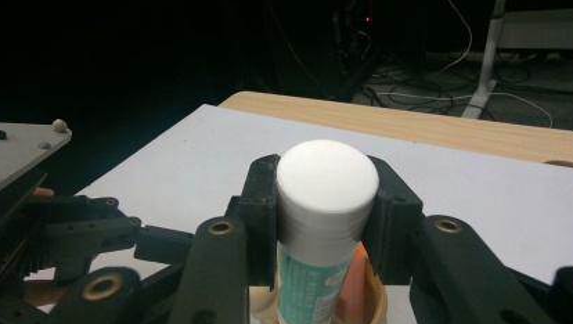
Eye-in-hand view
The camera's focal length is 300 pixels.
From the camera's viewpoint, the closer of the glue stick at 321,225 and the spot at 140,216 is the glue stick at 321,225.
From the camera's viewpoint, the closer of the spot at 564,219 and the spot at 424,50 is the spot at 564,219.
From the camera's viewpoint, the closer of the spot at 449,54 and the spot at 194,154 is the spot at 194,154.
